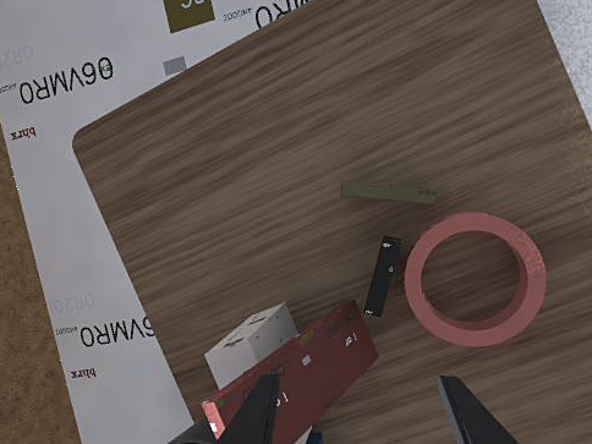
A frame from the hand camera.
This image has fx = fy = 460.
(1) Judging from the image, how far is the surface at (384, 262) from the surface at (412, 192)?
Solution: About 2.2 inches.
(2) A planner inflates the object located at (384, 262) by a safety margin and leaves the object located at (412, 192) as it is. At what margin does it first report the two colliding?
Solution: About 1.1 inches.
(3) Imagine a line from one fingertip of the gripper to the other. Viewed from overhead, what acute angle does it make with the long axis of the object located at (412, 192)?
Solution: About 5°.
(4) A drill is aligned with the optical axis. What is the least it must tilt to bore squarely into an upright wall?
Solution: About 76°.
